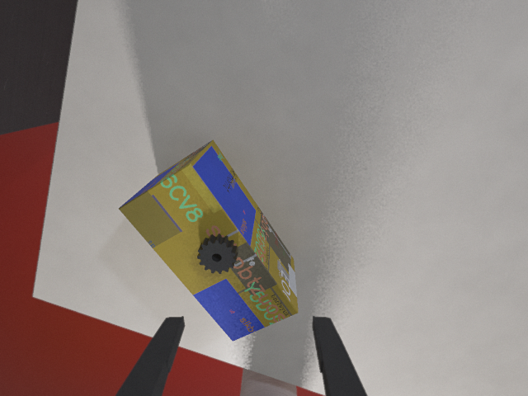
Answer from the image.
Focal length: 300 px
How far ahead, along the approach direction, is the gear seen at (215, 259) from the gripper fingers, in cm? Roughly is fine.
8 cm

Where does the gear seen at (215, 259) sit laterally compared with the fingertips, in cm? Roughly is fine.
3 cm to the left

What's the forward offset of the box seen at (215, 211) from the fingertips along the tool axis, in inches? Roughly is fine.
3 in

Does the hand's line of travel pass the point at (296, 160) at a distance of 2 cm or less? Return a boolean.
false

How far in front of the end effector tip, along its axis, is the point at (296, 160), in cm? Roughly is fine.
16 cm

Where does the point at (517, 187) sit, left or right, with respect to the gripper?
right

